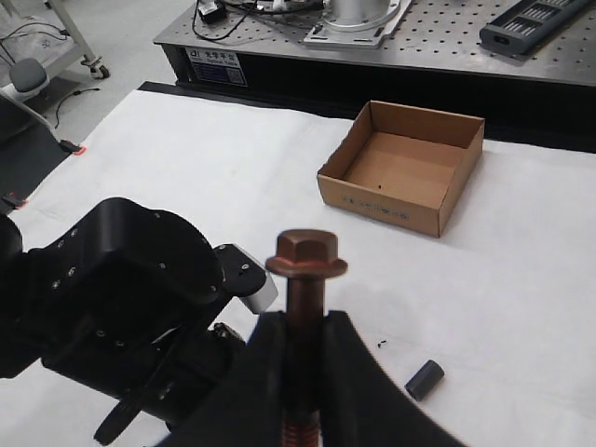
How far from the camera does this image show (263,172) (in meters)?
0.64

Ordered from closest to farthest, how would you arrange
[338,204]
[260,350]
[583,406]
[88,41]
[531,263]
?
[260,350] → [583,406] → [531,263] → [338,204] → [88,41]

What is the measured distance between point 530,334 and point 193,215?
41.8cm

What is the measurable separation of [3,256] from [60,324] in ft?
0.15

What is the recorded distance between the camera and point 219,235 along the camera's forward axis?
1.912 ft

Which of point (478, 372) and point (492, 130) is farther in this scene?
point (492, 130)

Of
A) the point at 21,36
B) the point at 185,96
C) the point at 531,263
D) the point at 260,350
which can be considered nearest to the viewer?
the point at 260,350

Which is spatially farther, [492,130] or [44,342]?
[492,130]

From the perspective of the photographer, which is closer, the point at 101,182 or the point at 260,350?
the point at 260,350

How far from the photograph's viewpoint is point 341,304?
483 mm

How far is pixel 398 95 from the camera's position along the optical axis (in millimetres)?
671

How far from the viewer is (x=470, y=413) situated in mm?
391

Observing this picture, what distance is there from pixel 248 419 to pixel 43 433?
511mm

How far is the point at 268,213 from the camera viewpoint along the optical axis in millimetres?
586

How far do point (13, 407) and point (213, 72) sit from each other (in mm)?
594

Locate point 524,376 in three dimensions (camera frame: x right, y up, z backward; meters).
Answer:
(0.192, -0.150, -0.399)

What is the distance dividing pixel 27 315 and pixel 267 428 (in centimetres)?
20.8

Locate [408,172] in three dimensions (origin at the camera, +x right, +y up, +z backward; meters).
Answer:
(0.132, 0.038, -0.571)

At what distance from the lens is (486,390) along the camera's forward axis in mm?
399

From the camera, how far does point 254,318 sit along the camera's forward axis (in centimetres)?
49.4

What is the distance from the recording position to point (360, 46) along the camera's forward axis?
0.67m

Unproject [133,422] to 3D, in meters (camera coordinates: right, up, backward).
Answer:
(-0.166, -0.215, -0.452)

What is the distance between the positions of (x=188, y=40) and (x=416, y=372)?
674 mm
